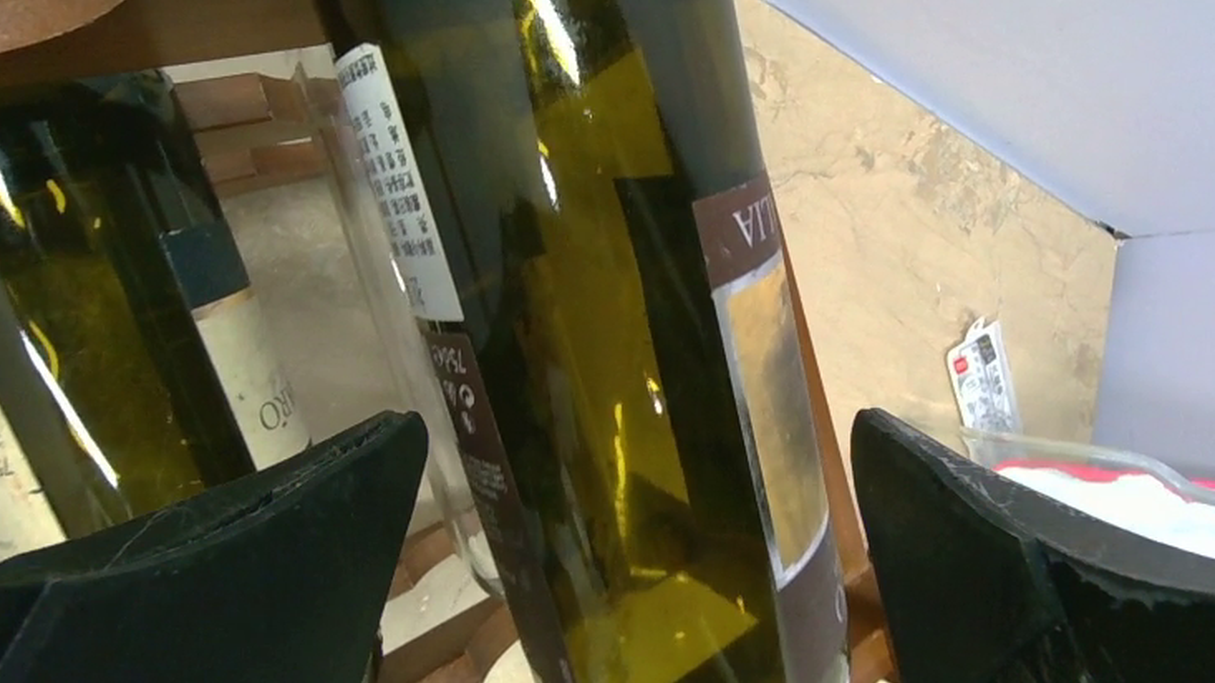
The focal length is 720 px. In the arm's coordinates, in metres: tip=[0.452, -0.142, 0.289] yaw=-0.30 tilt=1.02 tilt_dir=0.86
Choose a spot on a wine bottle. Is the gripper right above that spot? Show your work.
Wine bottle: at (531, 15)
Where the gripper would land: (634, 425)
Offset right in the image ≈ -0.038 m
Offset up in the image ≈ 0.063 m
Image right, in the arm's axes = (cos(yaw), sin(yaw)) = (cos(-0.30), sin(-0.30)) = (0.955, -0.296)
Image up, in the arm's axes = (-sin(yaw), cos(yaw)) = (0.296, 0.955)
Move = offset right · image right + offset up · image up = -0.038 · (0.955, -0.296) + 0.063 · (0.296, 0.955) = (-0.018, 0.071) m
Goal = tip + move = (0.452, -0.142) + (-0.018, 0.071) = (0.434, -0.071) m
Distance to move = √((-0.018)² + 0.071²) = 0.073 m
Lined up (within 0.02 m)? 0.073 ≥ 0.02, so no
